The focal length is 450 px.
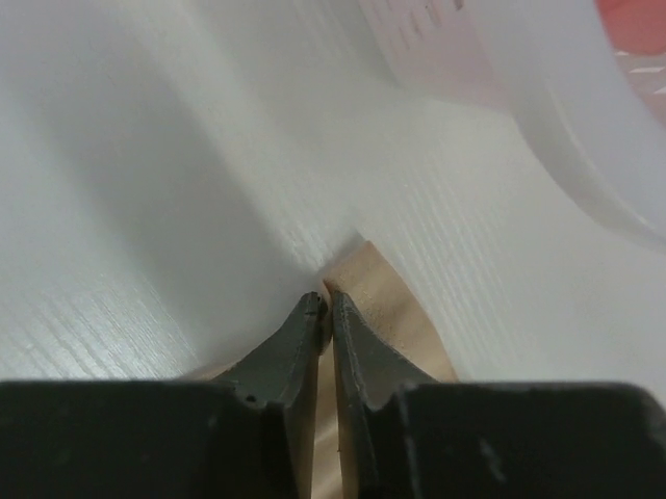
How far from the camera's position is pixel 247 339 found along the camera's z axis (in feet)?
0.493

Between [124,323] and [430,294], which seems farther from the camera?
[430,294]

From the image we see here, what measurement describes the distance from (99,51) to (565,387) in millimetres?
145

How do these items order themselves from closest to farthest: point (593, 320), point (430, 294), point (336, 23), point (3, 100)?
point (3, 100) < point (336, 23) < point (430, 294) < point (593, 320)

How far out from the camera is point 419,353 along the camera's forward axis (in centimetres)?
16.2

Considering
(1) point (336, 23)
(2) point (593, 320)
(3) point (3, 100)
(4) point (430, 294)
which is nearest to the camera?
(3) point (3, 100)

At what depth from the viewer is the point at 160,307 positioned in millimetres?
142

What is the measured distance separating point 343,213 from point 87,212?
0.262ft

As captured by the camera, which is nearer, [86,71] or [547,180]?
[86,71]

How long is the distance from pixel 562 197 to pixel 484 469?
0.173 metres

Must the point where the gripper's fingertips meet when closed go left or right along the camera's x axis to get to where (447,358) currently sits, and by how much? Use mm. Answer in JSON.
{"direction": "right", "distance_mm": 45}

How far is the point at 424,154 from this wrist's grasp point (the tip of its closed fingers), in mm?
63

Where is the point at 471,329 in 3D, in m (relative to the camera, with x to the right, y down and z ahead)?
(0.054, 0.031, 0.173)

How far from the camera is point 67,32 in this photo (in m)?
0.127

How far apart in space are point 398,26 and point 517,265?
0.101m

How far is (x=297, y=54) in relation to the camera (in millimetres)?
144

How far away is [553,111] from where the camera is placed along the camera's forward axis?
0.171ft

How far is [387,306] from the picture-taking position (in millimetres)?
156

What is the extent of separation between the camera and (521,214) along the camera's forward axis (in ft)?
0.571

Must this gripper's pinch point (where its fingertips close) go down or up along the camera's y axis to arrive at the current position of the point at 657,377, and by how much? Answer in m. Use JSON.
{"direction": "down", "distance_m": 0.041}

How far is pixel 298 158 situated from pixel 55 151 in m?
0.072

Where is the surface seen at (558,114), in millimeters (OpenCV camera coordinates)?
(26, -16, 52)

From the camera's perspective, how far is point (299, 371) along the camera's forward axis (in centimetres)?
8.3

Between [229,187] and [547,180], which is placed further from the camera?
[547,180]

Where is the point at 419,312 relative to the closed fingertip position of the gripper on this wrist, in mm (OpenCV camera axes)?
(33, 5, 11)

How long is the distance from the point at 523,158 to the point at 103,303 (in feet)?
0.512

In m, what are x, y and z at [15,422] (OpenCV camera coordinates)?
(-0.023, 0.013, 0.032)
